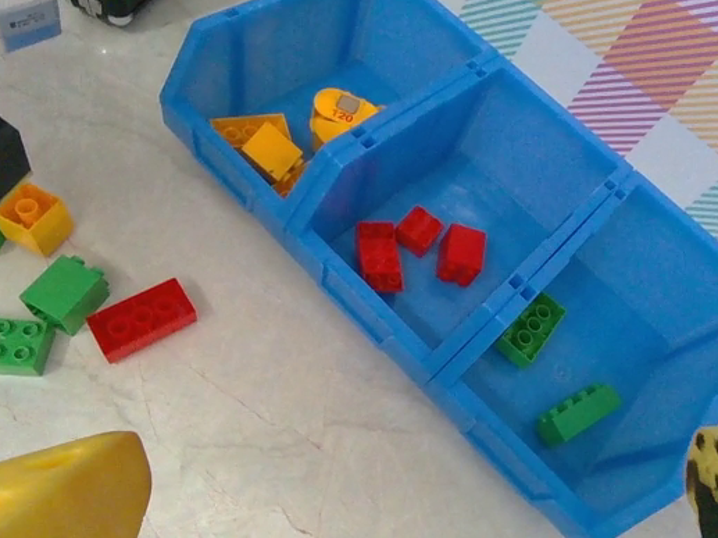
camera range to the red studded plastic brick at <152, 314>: 37.9 cm
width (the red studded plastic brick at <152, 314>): 3.5 cm
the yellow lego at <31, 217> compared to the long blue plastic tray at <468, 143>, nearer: The yellow lego
